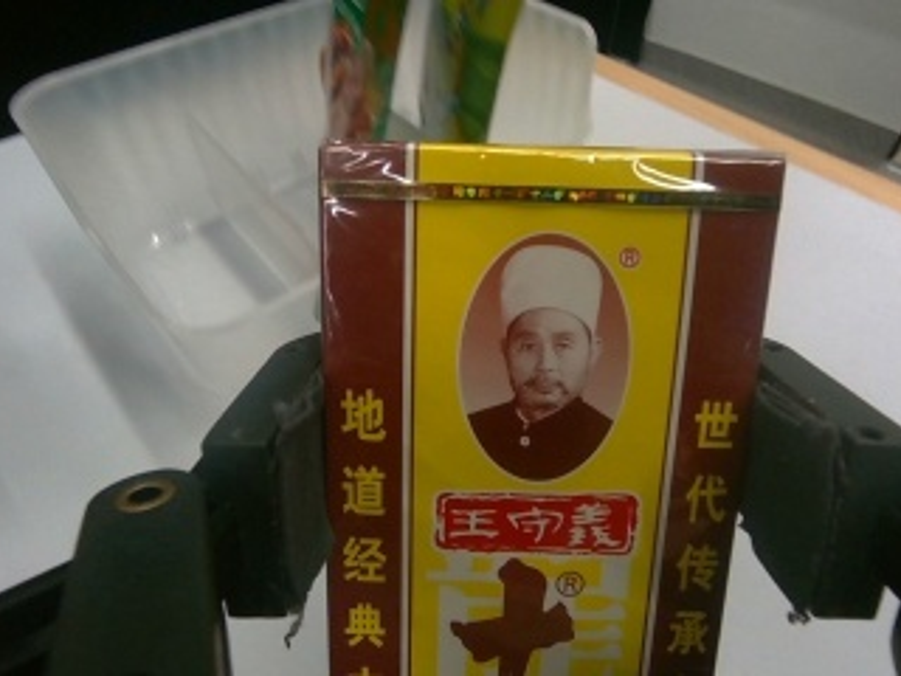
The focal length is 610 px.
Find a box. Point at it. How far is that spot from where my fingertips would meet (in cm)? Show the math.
Where the fingertips would meet: pixel (520, 373), depth: about 11.2 cm
Box: pixel (544, 274), depth: about 7.7 cm
Ahead = object depth - fingertip depth = 7.7 - 11.2 = -3.5 cm
Right of the fingertips: about 0.0 cm
Down from the fingertips: about -1.4 cm
Distance = sqrt(ahead^2 + right^2 + down^2) = sqrt((-3.5)^2 + 0.0^2 + (-1.4)^2) = 3.8 cm
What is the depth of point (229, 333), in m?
0.225
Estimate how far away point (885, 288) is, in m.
0.298
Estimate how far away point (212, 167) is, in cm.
30.9
